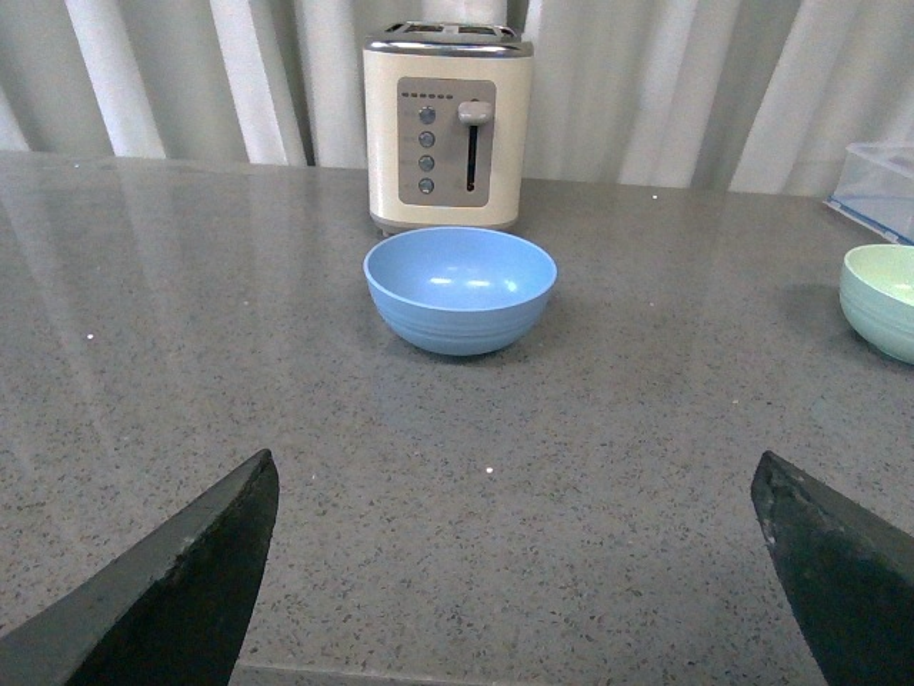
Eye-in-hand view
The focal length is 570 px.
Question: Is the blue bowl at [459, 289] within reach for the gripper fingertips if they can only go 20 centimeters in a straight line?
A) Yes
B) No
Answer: B

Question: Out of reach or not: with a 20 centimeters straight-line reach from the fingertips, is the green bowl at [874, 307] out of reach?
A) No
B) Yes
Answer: B

